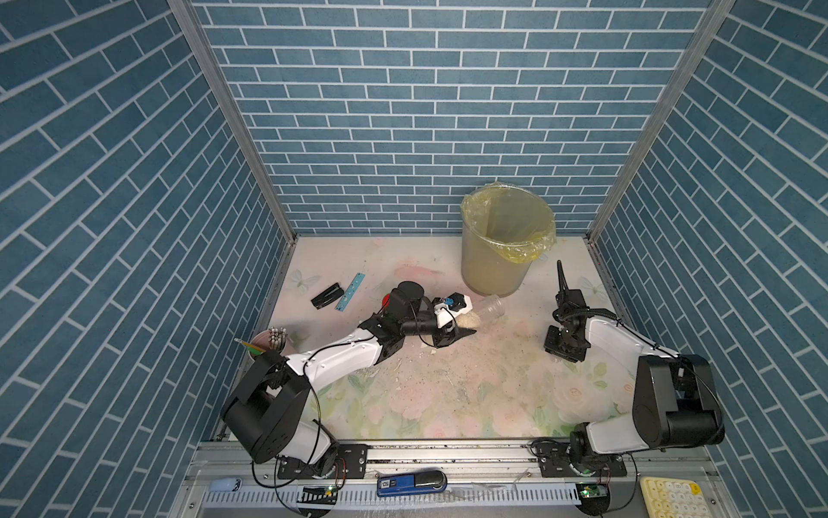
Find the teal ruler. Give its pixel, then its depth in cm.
(346, 298), 105.1 cm
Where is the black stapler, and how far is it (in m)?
(334, 292), 1.038 m
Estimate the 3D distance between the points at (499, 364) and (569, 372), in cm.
19.9
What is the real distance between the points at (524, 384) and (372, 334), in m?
0.495
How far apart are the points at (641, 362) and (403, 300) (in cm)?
40.7
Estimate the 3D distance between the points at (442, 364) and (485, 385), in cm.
13.1
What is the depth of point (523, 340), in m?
0.963
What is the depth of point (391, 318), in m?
0.660
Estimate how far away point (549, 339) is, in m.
0.839
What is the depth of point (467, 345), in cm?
94.8
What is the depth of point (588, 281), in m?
1.108
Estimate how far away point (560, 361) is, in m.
0.921
